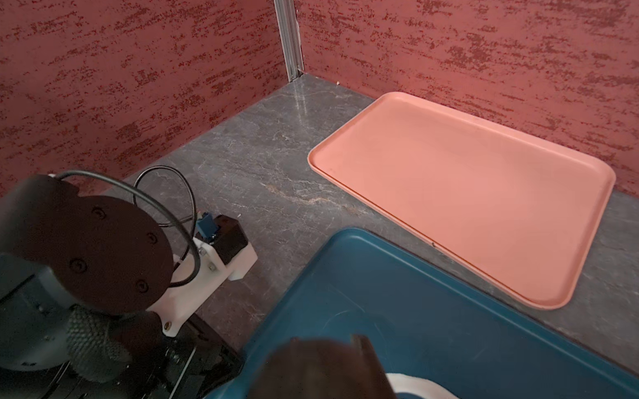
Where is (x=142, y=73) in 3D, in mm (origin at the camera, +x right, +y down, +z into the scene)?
(-328, -219, 519)

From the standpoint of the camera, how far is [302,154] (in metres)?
0.497

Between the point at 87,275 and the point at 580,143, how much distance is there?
562 mm

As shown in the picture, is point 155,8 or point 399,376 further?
point 155,8

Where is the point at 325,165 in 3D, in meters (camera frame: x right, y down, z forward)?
(0.010, -0.054, 0.467)

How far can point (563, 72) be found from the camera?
0.365 m

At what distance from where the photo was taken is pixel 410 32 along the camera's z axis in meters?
0.485

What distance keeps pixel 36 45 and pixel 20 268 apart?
0.490 meters

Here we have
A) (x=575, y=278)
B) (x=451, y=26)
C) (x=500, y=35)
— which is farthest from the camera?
(x=451, y=26)

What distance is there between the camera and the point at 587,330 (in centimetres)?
27.1

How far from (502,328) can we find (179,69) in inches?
25.93

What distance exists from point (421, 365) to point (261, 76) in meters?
0.668

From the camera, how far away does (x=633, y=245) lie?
0.319m

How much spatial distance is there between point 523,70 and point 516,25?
59mm

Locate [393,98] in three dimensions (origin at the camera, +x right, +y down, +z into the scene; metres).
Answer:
(0.154, -0.195, 0.567)

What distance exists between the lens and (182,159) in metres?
0.529

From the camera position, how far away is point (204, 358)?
19.9cm

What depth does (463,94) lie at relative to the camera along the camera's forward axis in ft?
1.569

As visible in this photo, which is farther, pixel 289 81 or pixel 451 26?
pixel 289 81

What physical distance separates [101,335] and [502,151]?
0.515 meters

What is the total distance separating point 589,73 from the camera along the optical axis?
1.135 ft

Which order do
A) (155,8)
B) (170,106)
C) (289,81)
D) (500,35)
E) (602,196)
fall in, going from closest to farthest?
1. (602,196)
2. (500,35)
3. (155,8)
4. (170,106)
5. (289,81)

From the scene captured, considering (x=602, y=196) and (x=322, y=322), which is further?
(x=602, y=196)
